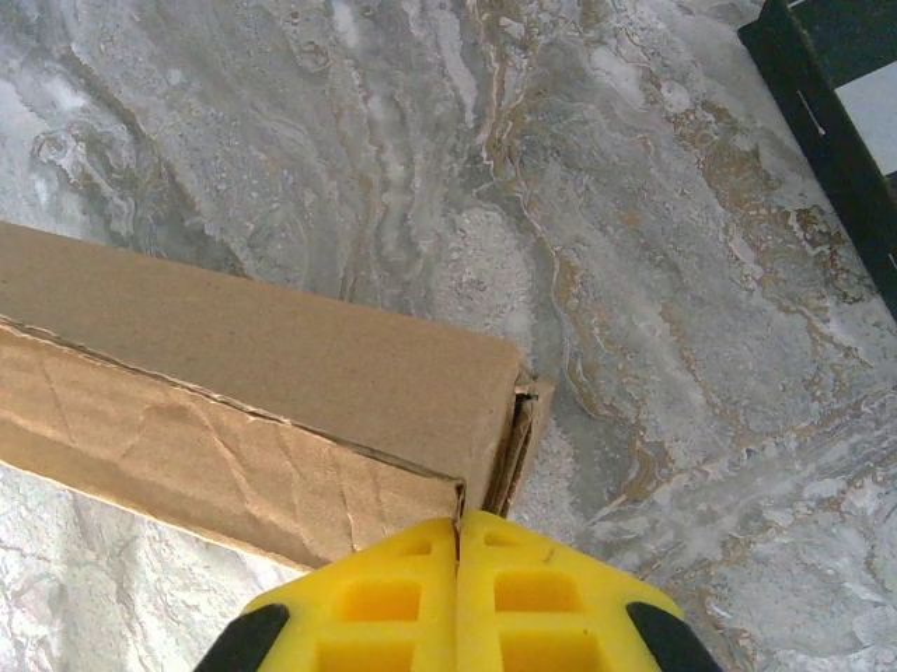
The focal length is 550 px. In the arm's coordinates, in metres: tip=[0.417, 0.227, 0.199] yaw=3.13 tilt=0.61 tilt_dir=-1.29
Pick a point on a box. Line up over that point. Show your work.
Box: pixel (823, 55)
Going straight down, the gripper lands at: (528, 459)
Error right in the picture ≈ 0.127 m
Error up in the picture ≈ 0.162 m
Picture right, in the arm's axes = (cos(yaw), sin(yaw)) = (cos(3.13), sin(3.13)) = (-1.000, 0.012)
Picture up, in the arm's axes = (-sin(yaw), cos(yaw)) = (-0.012, -1.000)
Move = error right × picture right + error up × picture up = 0.127 × (-1.000, 0.012) + 0.162 × (-0.012, -1.000) = (-0.129, -0.160) m
Goal = tip + move = (0.417, 0.227) + (-0.129, -0.160) = (0.288, 0.067) m
Length of the move = √((-0.129)² + (-0.160)²) = 0.206 m
Lined up before moving (within 0.02 m)? 0.206 ≥ 0.02, so no
